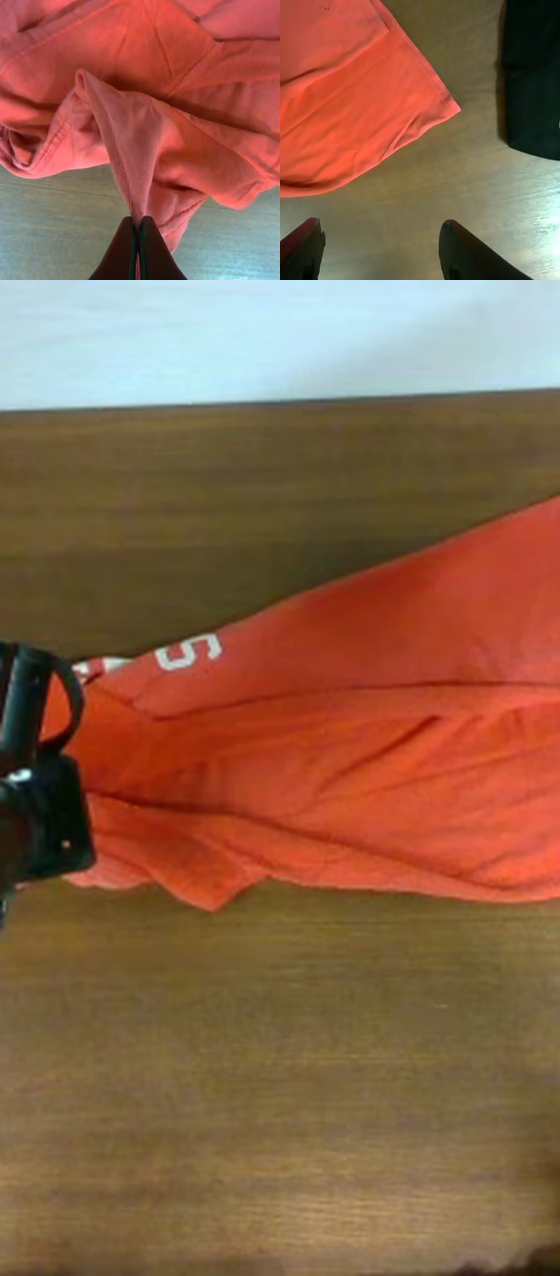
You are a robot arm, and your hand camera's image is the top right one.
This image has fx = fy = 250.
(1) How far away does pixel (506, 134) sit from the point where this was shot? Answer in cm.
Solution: 36 cm
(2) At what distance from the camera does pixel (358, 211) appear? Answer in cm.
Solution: 39 cm
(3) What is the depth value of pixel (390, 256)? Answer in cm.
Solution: 40 cm
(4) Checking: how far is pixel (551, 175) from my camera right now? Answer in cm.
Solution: 36 cm
